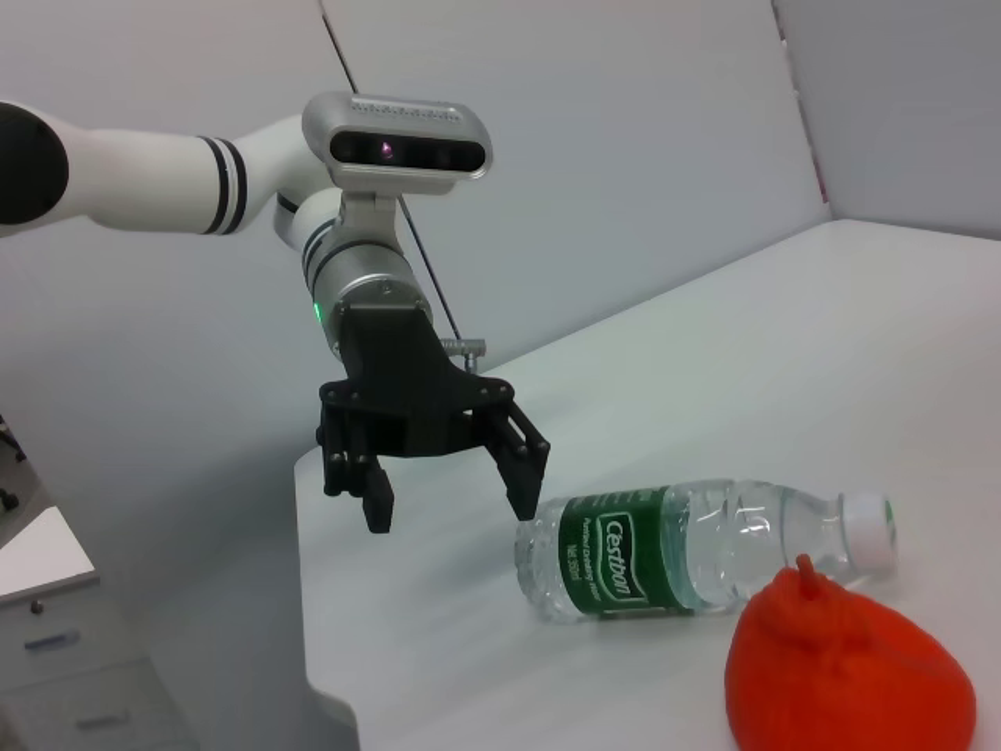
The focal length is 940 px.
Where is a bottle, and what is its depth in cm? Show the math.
Location: (690, 549)
Edge pixels: (517, 568), (895, 526)
Apparent size = √((895 - 517)² + (568 - 526)²) = 380 px
Real size ≈ 17.7 cm
Distance = focal length · real size / apparent size = 940 · 17.7 / 380 = 43.8 cm
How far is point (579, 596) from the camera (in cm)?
45.8
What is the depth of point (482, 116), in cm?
85.9
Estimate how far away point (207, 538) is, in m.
0.892
